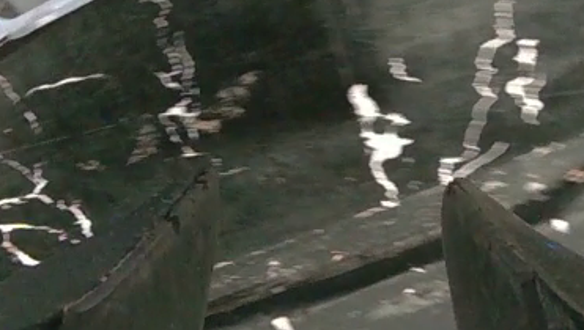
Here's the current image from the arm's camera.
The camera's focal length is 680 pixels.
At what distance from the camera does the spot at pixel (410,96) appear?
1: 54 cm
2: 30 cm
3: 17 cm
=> 3
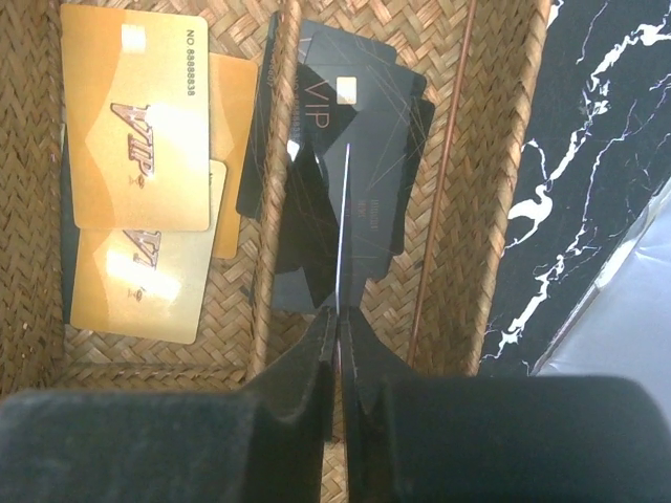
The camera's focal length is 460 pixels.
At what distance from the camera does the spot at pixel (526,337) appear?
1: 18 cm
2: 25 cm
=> 2
